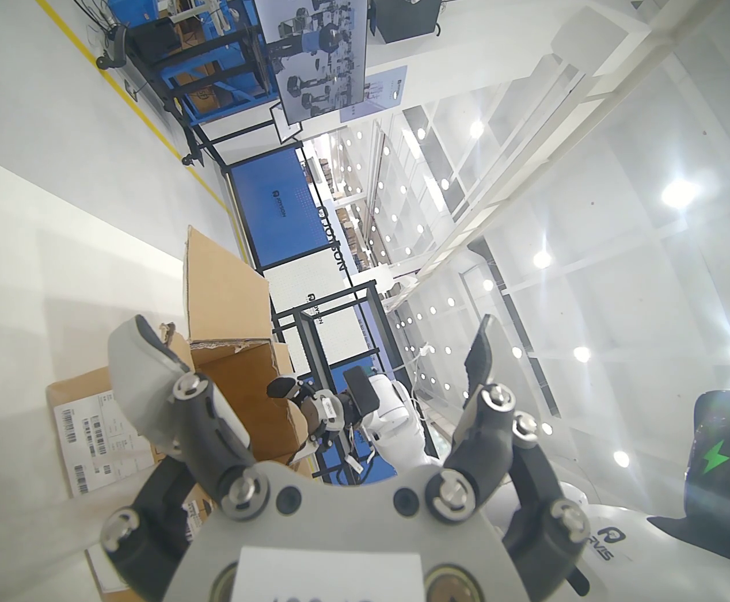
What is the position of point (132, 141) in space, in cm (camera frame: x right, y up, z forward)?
(-152.8, 105.6, 165.6)

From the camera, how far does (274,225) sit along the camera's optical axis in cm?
349.8

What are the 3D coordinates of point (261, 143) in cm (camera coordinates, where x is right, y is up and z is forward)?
(-136.8, 210.0, 356.5)

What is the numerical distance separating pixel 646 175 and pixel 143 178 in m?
5.723

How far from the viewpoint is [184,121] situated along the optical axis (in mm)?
2463

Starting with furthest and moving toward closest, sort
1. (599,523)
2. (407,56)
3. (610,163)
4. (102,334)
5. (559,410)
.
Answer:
(559,410) > (610,163) > (407,56) > (599,523) > (102,334)

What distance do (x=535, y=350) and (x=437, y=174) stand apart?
362.2 centimetres

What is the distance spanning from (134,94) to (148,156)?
539 millimetres

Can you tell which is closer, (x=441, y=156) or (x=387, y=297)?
(x=441, y=156)

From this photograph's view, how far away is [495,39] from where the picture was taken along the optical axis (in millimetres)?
3269

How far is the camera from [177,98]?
2379 millimetres

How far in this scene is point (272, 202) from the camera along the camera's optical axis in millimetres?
3553

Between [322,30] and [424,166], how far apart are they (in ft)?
11.287

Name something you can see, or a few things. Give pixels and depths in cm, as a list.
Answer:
- box (227, 320): 34.1 cm

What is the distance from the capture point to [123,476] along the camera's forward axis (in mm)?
233

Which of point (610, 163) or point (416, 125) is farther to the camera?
point (416, 125)

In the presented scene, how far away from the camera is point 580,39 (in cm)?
322.5

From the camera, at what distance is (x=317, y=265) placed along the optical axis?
134.72 inches
